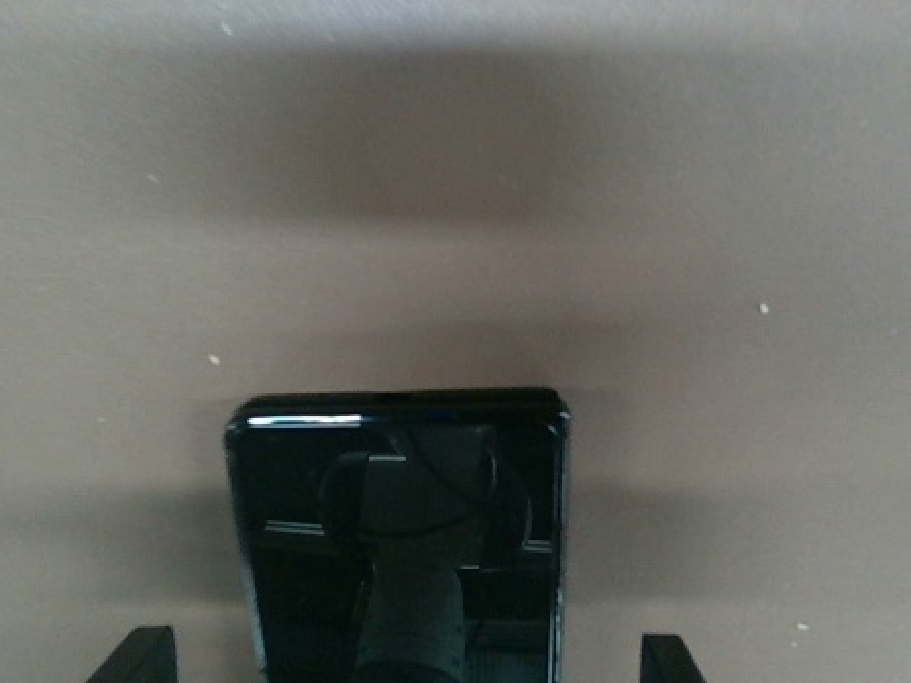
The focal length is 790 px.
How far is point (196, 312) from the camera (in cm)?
16.2
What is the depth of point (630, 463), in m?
0.178
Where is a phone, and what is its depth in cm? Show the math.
Position in the image: (402, 514)
Edges: (255, 618), (561, 618)
Apparent size = 561 − 255 = 306 px
Physical size ≈ 7.0 cm
Distance = focal length × physical size / apparent size = 790 × 7.0 / 306 = 18.1 cm
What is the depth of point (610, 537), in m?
0.185
